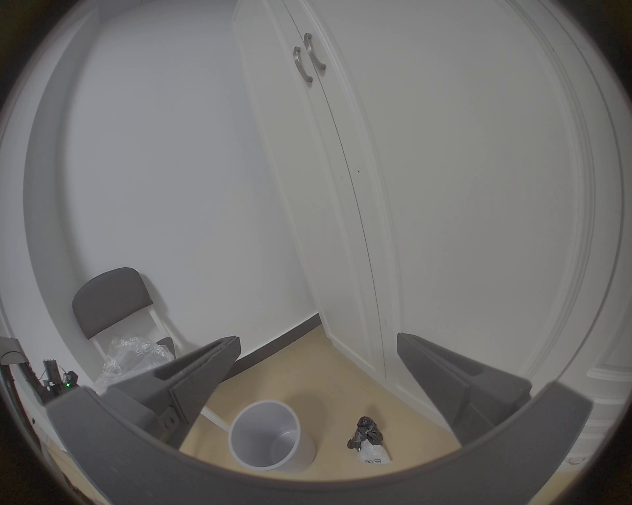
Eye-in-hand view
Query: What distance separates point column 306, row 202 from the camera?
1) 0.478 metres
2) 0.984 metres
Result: 1
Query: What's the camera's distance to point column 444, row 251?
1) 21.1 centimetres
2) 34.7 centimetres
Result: 1
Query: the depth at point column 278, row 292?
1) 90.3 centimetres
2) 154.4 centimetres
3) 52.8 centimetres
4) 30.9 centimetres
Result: 1
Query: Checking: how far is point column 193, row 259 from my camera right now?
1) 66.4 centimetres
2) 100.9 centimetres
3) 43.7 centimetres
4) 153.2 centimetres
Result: 1
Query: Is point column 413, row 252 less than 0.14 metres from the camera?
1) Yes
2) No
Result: 2
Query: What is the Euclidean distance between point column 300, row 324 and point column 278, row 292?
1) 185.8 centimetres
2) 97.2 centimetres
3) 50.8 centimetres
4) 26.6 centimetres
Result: 4
